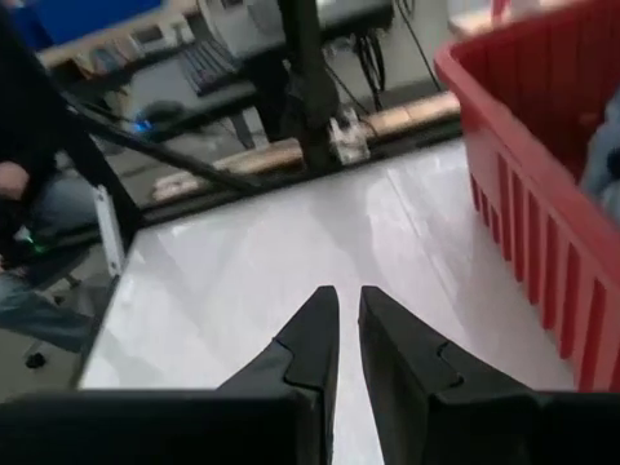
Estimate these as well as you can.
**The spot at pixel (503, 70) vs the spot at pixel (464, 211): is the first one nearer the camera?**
Yep.

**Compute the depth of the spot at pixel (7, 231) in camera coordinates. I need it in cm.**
About 78.3 cm.

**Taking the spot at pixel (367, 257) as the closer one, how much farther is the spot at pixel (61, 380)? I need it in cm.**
About 122.7 cm.

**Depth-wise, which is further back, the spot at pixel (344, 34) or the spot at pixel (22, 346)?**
The spot at pixel (22, 346).

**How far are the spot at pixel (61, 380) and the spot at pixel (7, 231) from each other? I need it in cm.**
About 130.4 cm.

